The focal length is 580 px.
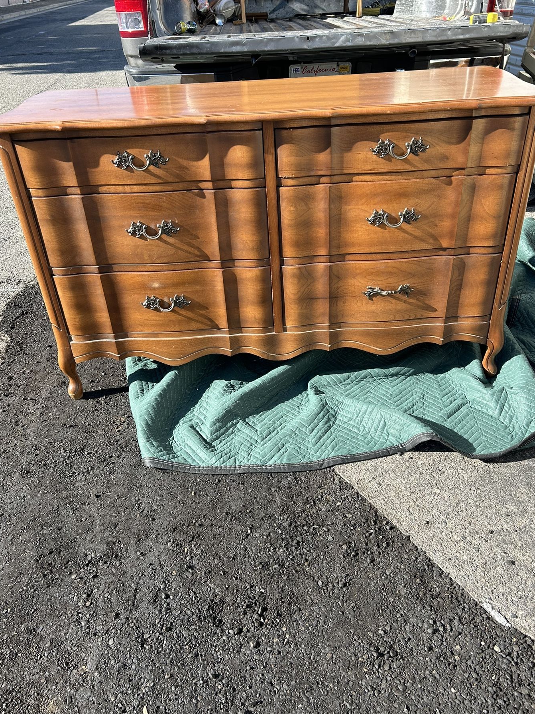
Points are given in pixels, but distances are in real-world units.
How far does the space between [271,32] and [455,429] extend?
9.20 ft

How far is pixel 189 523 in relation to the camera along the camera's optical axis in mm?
2084

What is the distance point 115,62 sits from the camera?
41.4ft

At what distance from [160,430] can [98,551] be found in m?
0.61

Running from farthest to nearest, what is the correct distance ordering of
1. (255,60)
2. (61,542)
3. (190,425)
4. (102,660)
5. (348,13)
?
(348,13)
(255,60)
(190,425)
(61,542)
(102,660)

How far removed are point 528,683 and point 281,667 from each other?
0.65 m

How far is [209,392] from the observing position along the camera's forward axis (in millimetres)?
2685

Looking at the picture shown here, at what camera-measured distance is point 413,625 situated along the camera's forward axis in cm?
169

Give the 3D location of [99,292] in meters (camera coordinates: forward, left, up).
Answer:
(2.47, 0.71, 0.27)

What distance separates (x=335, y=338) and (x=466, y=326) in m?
0.58

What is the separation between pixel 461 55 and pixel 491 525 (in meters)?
3.18

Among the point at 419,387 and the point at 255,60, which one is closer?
the point at 419,387

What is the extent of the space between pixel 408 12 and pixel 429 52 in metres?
0.97

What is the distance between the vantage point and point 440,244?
7.82 ft

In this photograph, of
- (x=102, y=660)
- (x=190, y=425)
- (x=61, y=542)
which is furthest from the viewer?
(x=190, y=425)

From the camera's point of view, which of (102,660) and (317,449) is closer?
(102,660)

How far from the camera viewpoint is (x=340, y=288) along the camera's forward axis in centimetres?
247

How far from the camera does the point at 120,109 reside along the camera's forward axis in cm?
236

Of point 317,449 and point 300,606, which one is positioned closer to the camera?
point 300,606

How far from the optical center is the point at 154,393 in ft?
8.61

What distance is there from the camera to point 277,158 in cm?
221

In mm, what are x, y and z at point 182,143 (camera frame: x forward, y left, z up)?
(2187, 318, 795)

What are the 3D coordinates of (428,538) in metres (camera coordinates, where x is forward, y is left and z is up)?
(1.97, -0.55, -0.62)
